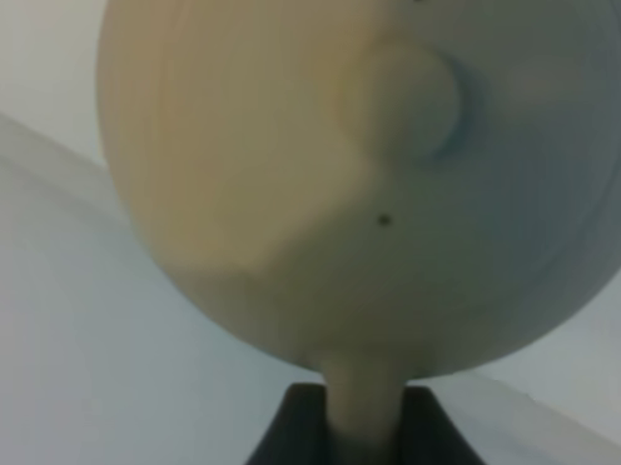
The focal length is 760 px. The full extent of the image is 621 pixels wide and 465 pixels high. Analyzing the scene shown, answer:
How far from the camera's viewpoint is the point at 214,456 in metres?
0.403

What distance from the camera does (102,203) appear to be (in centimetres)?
43.6

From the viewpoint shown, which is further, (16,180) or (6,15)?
(16,180)

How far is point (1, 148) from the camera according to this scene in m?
0.441

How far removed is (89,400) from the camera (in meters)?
0.406

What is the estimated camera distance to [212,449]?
0.404 metres

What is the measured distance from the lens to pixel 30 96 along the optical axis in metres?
0.395

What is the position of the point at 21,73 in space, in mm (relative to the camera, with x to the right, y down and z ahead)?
(-142, -79, 380)

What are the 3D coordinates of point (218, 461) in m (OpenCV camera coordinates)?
(-0.048, 0.119, 0.402)

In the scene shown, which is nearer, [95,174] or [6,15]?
[6,15]

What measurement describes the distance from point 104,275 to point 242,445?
0.119m

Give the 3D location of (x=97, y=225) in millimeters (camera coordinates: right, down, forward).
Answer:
(-120, -4, 434)

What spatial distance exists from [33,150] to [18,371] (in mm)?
121

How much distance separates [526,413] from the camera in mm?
401

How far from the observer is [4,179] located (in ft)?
1.444

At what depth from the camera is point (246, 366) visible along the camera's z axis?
41.8 cm

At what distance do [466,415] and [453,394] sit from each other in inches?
0.53

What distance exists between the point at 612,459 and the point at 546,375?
0.068 meters

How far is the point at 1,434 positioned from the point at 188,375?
0.096 metres

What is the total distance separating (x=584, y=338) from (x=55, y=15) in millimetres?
269
